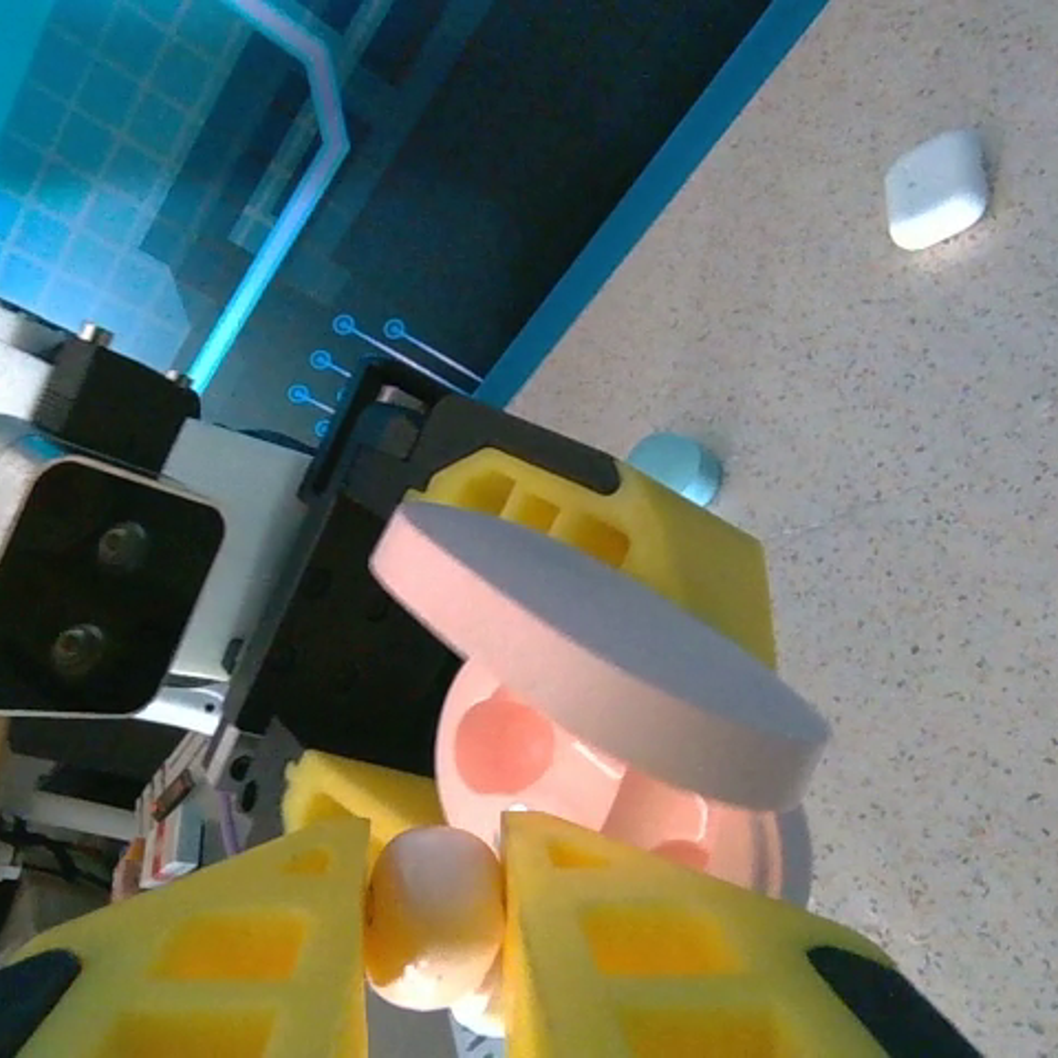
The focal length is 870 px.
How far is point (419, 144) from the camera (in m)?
0.641
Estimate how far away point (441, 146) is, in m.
0.645
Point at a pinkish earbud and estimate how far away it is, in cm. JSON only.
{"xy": [437, 913], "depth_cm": 8.2}
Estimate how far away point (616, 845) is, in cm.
8.0
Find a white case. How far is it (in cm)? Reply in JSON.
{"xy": [933, 186], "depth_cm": 42.3}
